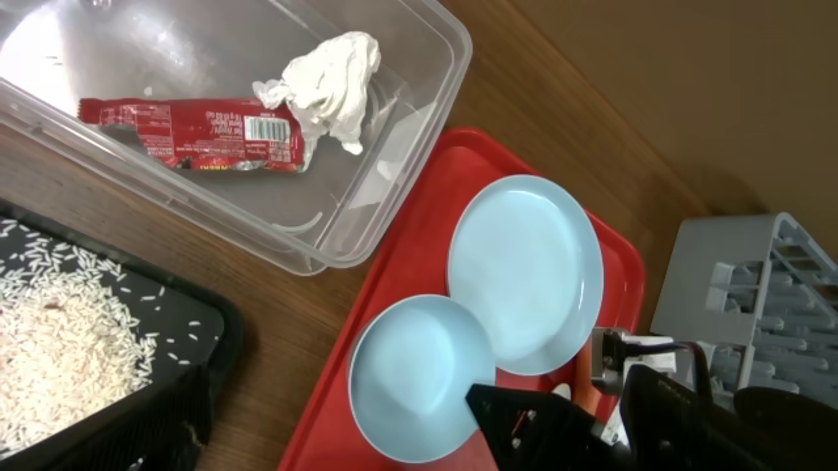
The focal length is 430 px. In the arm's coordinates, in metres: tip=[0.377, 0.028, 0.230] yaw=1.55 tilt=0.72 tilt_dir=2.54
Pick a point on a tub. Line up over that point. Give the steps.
Tub: pixel (419, 119)
Going straight down, the gripper lands at: (272, 319)
Offset right in the image ≈ 0.079 m
Offset up in the image ≈ 0.139 m
Image right, in the arm's axes = (cos(yaw), sin(yaw)) = (cos(1.55), sin(1.55)) = (0.021, 1.000)
Image up, in the arm's axes = (-sin(yaw), cos(yaw)) = (-1.000, 0.021)
Move = offset right × image right + offset up × image up = 0.079 × (0.021, 1.000) + 0.139 × (-1.000, 0.021) = (-0.137, 0.082) m
Target = tip + move = (0.377, 0.028) + (-0.137, 0.082) = (0.240, 0.110) m
Length of the move = √((-0.137)² + 0.082²) = 0.160 m
Lined up before the move (within 0.02 m)? 0.160 ≥ 0.02, so no
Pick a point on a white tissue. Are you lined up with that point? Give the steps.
White tissue: pixel (329, 71)
Going straight down, the gripper lands at: (272, 319)
Offset right in the image ≈ 0.023 m
Offset up in the image ≈ 0.177 m
Image right, in the arm's axes = (cos(yaw), sin(yaw)) = (cos(1.55), sin(1.55)) = (0.021, 1.000)
Image up, in the arm's axes = (-sin(yaw), cos(yaw)) = (-1.000, 0.021)
Move = offset right × image right + offset up × image up = 0.023 × (0.021, 1.000) + 0.177 × (-1.000, 0.021) = (-0.177, 0.027) m
Target = tip + move = (0.377, 0.028) + (-0.177, 0.027) = (0.200, 0.055) m
Length of the move = √((-0.177)² + 0.027²) = 0.179 m
Lined up (within 0.02 m)? 0.179 ≥ 0.02, so no
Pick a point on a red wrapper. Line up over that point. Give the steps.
Red wrapper: pixel (198, 124)
Going straight down, the gripper lands at: (272, 319)
Offset right in the image ≈ -0.057 m
Offset up in the image ≈ 0.128 m
Image right, in the arm's axes = (cos(yaw), sin(yaw)) = (cos(1.55), sin(1.55)) = (0.021, 1.000)
Image up, in the arm's axes = (-sin(yaw), cos(yaw)) = (-1.000, 0.021)
Move = offset right × image right + offset up × image up = -0.057 × (0.021, 1.000) + 0.128 × (-1.000, 0.021) = (-0.129, -0.054) m
Target = tip + move = (0.377, 0.028) + (-0.129, -0.054) = (0.248, -0.026) m
Length of the move = √((-0.129)² + (-0.054)²) = 0.140 m
Lined up before the move (within 0.02 m)? 0.140 ≥ 0.02, so no
